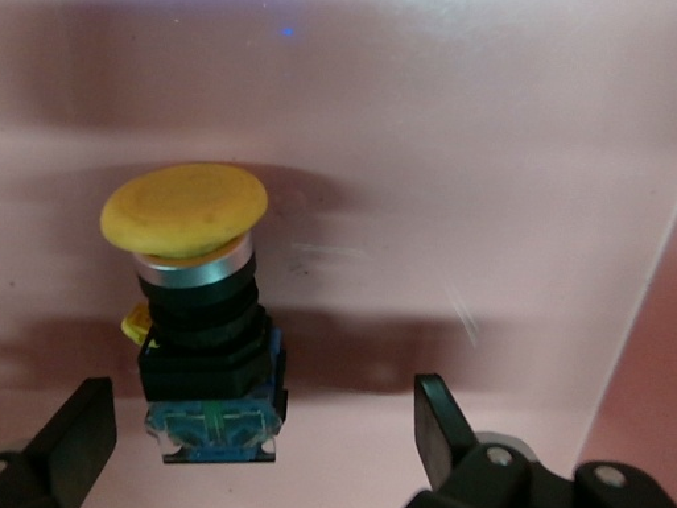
The straight-line distance between the gripper tips and the push-button at (199,310) is 54 mm.
